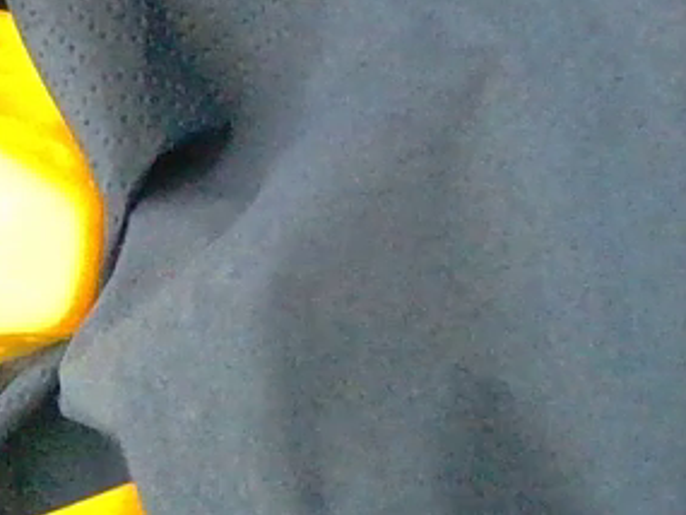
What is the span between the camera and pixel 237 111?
91 mm

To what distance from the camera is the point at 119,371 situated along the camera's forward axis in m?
0.074

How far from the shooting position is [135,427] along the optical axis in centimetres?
7.4

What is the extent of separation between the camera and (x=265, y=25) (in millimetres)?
89

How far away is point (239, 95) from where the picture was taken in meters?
0.091

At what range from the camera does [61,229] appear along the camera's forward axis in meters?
0.101

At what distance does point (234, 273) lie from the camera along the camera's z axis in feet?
0.241

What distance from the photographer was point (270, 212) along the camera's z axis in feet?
0.254
